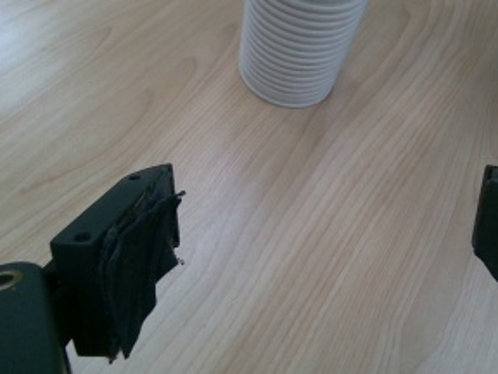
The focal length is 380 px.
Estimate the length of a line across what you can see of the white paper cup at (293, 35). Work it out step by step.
True size ≈ 6.8 cm
Edges: (242, 31), (350, 41)
Size in the image = √((350 - 242)² + (41 - 31)²) = 108 px
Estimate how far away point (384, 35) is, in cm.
32.3
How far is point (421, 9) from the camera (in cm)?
35.0
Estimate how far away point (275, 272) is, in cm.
21.0
